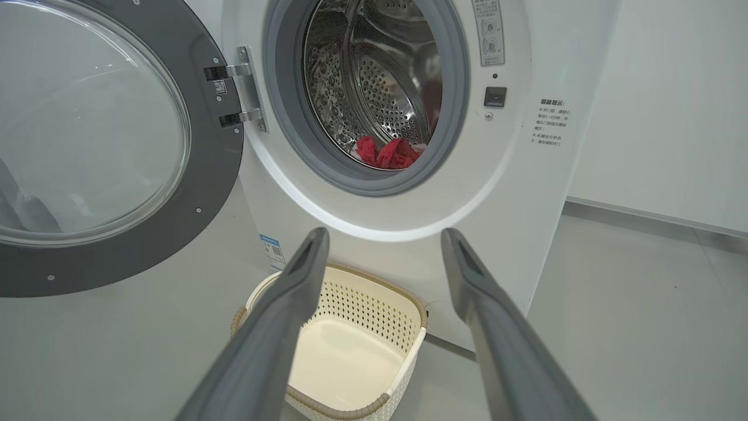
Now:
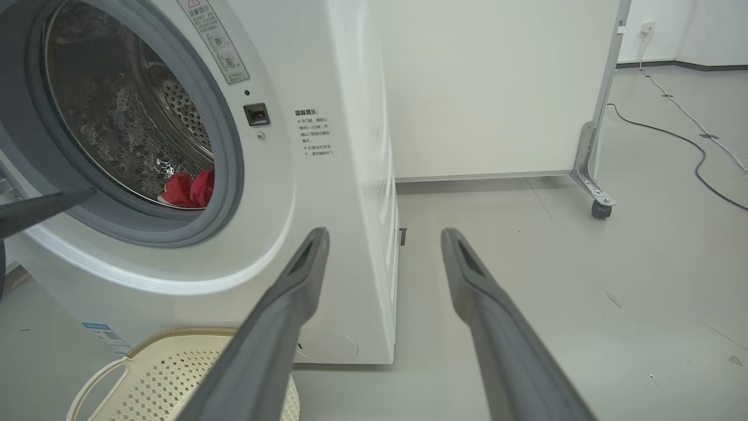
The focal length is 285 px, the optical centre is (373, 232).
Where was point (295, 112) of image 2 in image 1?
[542, 100]
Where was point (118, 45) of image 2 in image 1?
[341, 19]
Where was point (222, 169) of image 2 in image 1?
[439, 137]
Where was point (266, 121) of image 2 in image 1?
[500, 104]
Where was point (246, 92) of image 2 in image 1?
[494, 75]
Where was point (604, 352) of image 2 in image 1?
out of view
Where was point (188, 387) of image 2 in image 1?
[321, 312]
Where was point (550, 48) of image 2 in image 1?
out of view
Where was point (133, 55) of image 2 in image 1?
[348, 30]
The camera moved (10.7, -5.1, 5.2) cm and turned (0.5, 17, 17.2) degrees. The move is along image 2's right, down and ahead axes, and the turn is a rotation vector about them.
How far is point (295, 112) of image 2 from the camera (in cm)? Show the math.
Match in image 1: (542, 100)
Lens distortion: small
Without the rotation = (542, 100) rotated by (-0.5, -17, -17.2) degrees = (403, 88)
Parallax in x = 403 - 295 = 108 px
Pixels from centre = 403 - 373 = 30 px
Depth = (focal length × move right - pixels from centre × move ahead) / parallax = (285 × 10.7 - 30 × 5.2) / 108 = (3049.5 - 156) / 108 = 2893.5 / 108 = 26.8 cm
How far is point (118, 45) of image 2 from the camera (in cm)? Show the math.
Match in image 1: (341, 19)
Lens distortion: too large to triangulate
Depth ≈ 55.1 cm
